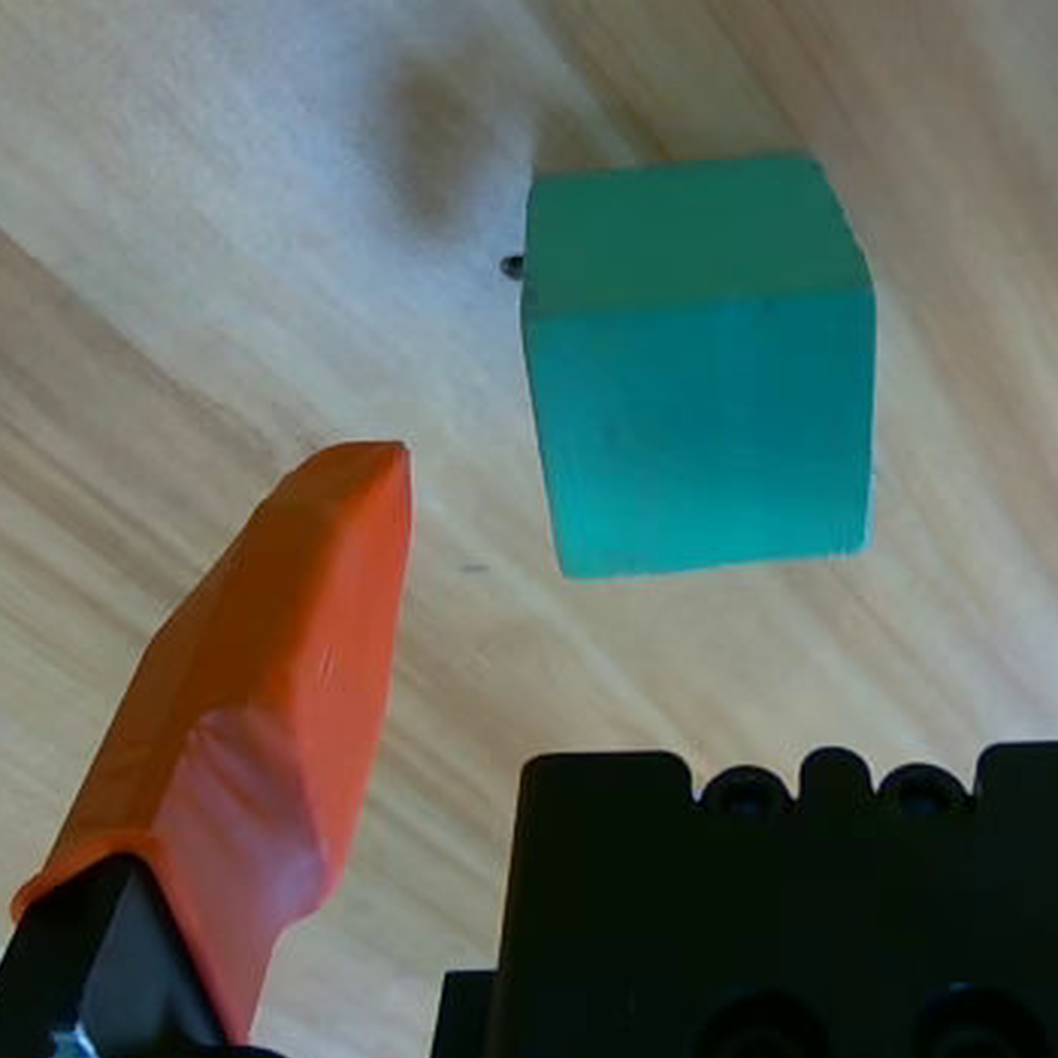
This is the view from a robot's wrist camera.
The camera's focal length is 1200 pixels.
Camera distance of the teal-green cube in mm? Answer in a sentence.
Answer:
From the look of it, the teal-green cube is 134 mm from the camera.
How wide is the teal-green cube, for grasping purposes in mm? Tell me briefly.
Answer:
The teal-green cube has a width of 40 mm.
